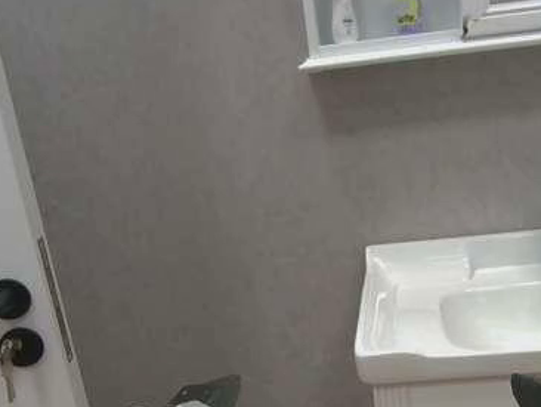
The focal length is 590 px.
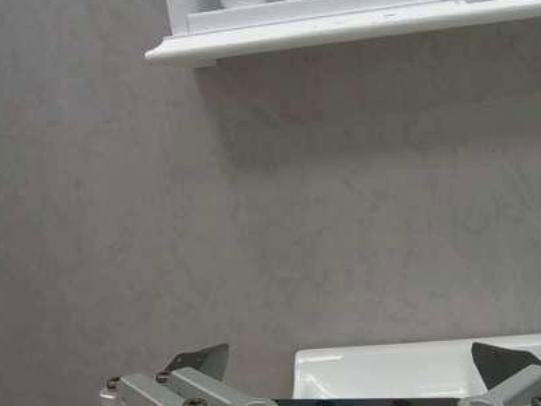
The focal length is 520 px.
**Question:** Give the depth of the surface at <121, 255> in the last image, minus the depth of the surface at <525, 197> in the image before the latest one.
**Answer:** -0.44m

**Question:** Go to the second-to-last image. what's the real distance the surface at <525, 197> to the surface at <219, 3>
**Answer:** 0.72m

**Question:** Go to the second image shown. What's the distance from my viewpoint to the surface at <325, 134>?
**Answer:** 0.61m

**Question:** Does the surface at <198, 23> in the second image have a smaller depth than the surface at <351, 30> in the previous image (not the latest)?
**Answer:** yes

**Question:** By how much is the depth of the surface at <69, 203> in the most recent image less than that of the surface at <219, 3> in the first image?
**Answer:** 0.50m

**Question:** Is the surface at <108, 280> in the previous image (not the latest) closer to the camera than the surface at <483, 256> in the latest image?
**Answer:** no

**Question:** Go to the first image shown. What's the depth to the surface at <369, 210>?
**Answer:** 1.21m

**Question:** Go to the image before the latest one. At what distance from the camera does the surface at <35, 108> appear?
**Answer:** 1.31m

